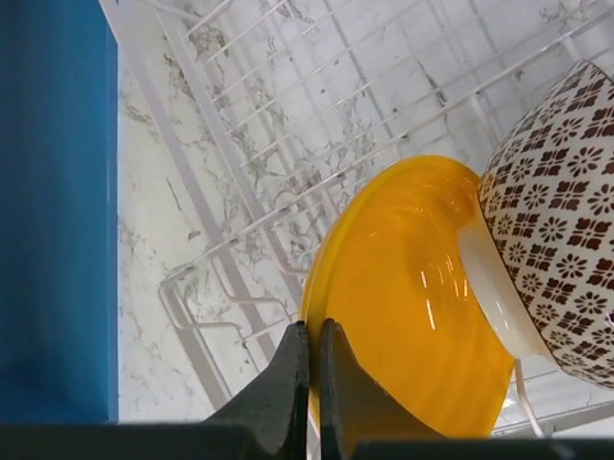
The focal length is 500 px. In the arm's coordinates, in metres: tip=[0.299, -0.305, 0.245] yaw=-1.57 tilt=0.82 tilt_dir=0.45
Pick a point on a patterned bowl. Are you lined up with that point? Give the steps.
Patterned bowl: pixel (610, 252)
Going straight down, the gripper lands at: (355, 310)
Offset right in the picture ≈ 0.076 m
Offset up in the picture ≈ 0.025 m
Picture right, in the arm's axes = (cos(yaw), sin(yaw)) = (cos(-1.57), sin(-1.57)) = (0.001, -1.000)
Picture up, in the arm's axes = (-sin(yaw), cos(yaw)) = (1.000, 0.001)
Move = offset right × picture right + offset up × picture up = 0.076 × (0.001, -1.000) + 0.025 × (1.000, 0.001) = (0.025, -0.076) m
Goal = tip + move = (0.299, -0.305) + (0.025, -0.076) = (0.324, -0.381) m
Distance to move = √(0.025² + (-0.076)²) = 0.080 m
Lined up (within 0.02 m)? 0.080 ≥ 0.02, so no
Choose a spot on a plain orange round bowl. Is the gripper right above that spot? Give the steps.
Plain orange round bowl: pixel (388, 277)
Going straight down, the gripper lands at: (355, 310)
Offset right in the picture ≈ 0.007 m
Offset up in the picture ≈ 0.009 m
Picture right, in the arm's axes = (cos(yaw), sin(yaw)) = (cos(-1.57), sin(-1.57)) = (0.001, -1.000)
Picture up, in the arm's axes = (-sin(yaw), cos(yaw)) = (1.000, 0.001)
Move = offset right × picture right + offset up × picture up = 0.007 × (0.001, -1.000) + 0.009 × (1.000, 0.001) = (0.009, -0.007) m
Goal = tip + move = (0.299, -0.305) + (0.009, -0.007) = (0.308, -0.312) m
Distance to move = √(0.009² + (-0.007)²) = 0.011 m
Lined up (within 0.02 m)? 0.011 < 0.02, so yes
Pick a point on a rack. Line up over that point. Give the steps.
Rack: pixel (308, 76)
Going straight down, the gripper lands at: (355, 310)
Offset right in the picture ≈ -0.115 m
Offset up in the picture ≈ 0.127 m
Picture right, in the arm's axes = (cos(yaw), sin(yaw)) = (cos(-1.57), sin(-1.57)) = (0.001, -1.000)
Picture up, in the arm's axes = (-sin(yaw), cos(yaw)) = (1.000, 0.001)
Move = offset right × picture right + offset up × picture up = -0.115 × (0.001, -1.000) + 0.127 × (1.000, 0.001) = (0.127, 0.115) m
Goal = tip + move = (0.299, -0.305) + (0.127, 0.115) = (0.426, -0.190) m
Distance to move = √(0.127² + 0.115²) = 0.171 m
Lined up before the move (within 0.02 m)? 0.171 ≥ 0.02, so no
